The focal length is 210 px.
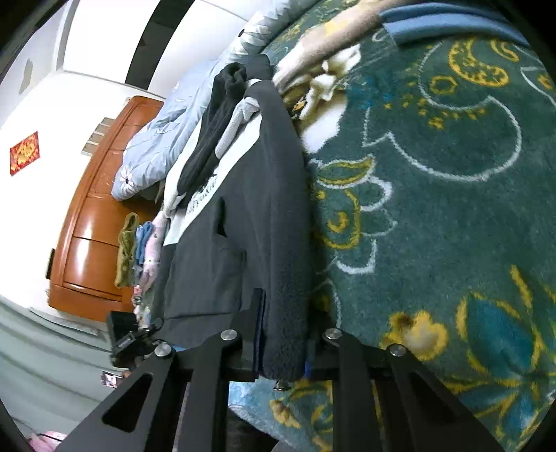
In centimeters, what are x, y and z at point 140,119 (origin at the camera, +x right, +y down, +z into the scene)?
(-105.3, -90.5, 120.1)

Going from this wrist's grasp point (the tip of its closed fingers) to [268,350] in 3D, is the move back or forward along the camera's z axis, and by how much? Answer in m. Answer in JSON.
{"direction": "back", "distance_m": 0.050}

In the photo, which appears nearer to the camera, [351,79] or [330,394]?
[330,394]

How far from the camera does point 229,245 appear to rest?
0.18 m

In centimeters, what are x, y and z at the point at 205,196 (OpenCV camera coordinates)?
(-11.1, -6.2, 31.2)

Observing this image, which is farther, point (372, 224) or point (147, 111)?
point (147, 111)

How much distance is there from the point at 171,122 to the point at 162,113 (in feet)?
0.49

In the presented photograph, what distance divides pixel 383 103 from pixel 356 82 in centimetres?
4.2

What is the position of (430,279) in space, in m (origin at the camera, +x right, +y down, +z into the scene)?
(0.059, 0.016, 0.066)

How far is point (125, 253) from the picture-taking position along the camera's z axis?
1.796 ft

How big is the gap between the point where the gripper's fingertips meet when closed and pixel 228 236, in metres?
0.09

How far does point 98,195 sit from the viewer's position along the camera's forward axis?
0.90 m

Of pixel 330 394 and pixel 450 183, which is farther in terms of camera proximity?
pixel 330 394

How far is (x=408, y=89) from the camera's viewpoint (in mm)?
81

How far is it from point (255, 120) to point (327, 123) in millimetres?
133

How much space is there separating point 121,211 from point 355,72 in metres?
1.26

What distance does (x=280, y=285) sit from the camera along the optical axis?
0.10 metres

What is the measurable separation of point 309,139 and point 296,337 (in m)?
0.13

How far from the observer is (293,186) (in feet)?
0.39

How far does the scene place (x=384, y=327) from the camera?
0.08 m

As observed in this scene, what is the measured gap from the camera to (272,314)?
89 millimetres

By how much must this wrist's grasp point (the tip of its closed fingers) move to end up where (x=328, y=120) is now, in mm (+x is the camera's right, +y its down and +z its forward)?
(35, -119, 3)

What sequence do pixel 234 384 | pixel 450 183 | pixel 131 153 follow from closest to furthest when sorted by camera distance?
pixel 450 183, pixel 234 384, pixel 131 153

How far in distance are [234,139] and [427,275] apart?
0.28m

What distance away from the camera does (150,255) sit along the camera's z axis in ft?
1.95

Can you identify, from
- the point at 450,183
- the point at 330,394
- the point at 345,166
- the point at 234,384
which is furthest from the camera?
the point at 234,384

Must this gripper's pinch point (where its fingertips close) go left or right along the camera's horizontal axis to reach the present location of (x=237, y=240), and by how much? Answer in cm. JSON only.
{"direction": "left", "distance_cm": 3.6}
